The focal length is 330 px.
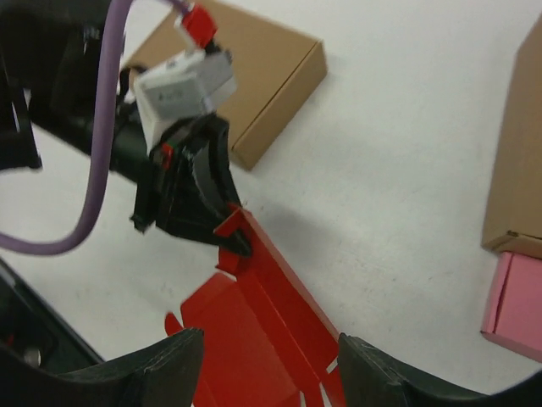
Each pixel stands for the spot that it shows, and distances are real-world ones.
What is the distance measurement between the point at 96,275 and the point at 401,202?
0.416 metres

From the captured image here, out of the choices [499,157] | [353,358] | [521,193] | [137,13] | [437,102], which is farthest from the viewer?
[137,13]

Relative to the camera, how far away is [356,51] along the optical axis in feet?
1.495

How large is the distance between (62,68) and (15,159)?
0.076 meters

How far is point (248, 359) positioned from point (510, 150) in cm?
31.9

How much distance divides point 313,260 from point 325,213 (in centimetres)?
5.8

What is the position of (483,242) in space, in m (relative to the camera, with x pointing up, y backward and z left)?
(-0.040, -0.329, -0.214)

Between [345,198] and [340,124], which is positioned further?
[340,124]

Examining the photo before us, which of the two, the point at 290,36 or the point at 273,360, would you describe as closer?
the point at 273,360

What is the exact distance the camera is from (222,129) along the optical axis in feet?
0.833

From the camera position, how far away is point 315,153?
1.394ft

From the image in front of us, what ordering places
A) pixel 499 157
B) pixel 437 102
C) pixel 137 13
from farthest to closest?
1. pixel 137 13
2. pixel 437 102
3. pixel 499 157

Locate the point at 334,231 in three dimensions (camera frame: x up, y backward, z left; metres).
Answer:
(-0.033, -0.387, -0.076)

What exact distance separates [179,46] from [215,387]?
0.434 metres

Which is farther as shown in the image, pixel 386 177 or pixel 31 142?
pixel 386 177

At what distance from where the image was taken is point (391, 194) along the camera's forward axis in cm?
38.1

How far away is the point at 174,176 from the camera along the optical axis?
240mm

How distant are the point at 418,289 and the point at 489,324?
66 mm

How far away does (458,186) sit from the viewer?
362 millimetres

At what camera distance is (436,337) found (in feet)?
1.066

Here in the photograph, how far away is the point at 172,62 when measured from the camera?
7.46 inches

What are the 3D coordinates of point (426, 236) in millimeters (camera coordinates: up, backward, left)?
(-36, -356, -169)

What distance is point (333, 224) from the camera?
1.279 feet
